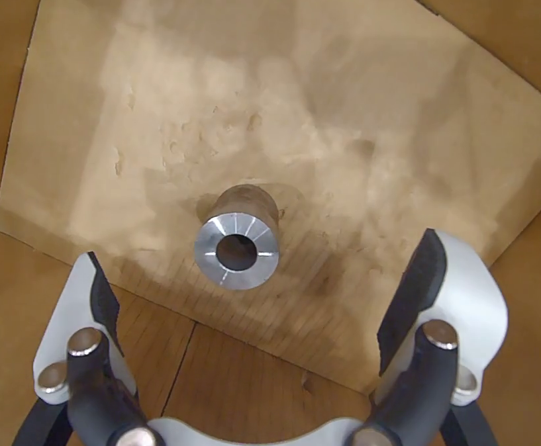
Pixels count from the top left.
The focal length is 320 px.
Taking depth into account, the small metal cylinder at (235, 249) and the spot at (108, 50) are 12 cm apart.
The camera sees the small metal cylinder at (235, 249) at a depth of 15 cm.
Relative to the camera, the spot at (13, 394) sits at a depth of 13 cm.
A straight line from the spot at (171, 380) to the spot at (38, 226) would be 13 cm long.
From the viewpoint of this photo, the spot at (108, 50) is 16 cm away.
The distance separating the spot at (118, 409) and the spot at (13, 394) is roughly 11 cm.
